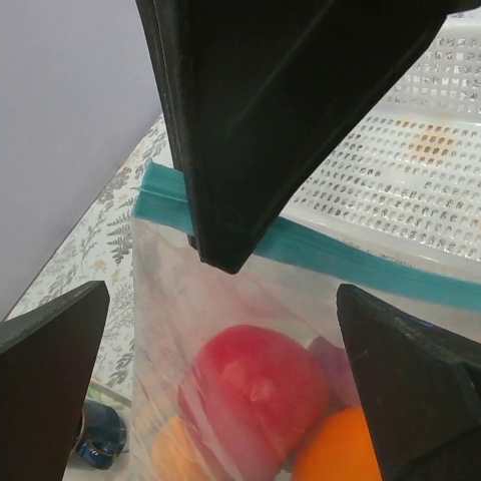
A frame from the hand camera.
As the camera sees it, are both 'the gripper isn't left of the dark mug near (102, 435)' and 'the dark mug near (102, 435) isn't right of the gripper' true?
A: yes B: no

A

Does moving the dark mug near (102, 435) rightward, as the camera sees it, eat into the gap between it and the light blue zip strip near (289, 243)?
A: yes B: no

A

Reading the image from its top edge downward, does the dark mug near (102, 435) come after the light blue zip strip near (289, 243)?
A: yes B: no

A

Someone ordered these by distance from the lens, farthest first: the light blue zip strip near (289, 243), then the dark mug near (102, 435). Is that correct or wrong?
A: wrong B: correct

A

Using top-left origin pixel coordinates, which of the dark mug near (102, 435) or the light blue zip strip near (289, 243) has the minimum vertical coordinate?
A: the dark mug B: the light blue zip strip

B

